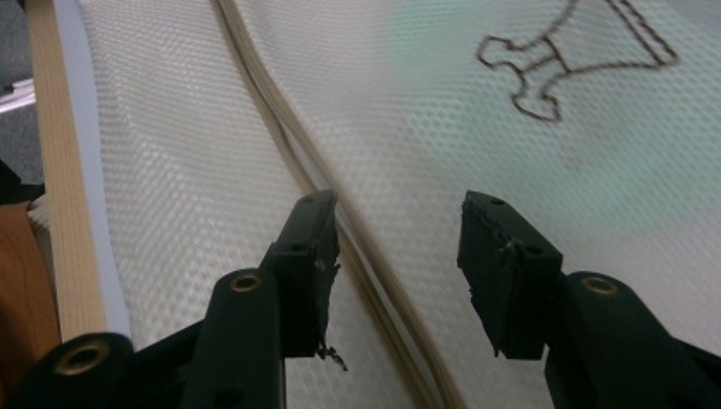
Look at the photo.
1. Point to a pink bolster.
Pink bolster not found.
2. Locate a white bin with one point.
White bin not visible.
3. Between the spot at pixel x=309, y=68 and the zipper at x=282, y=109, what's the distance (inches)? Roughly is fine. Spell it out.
One inch.
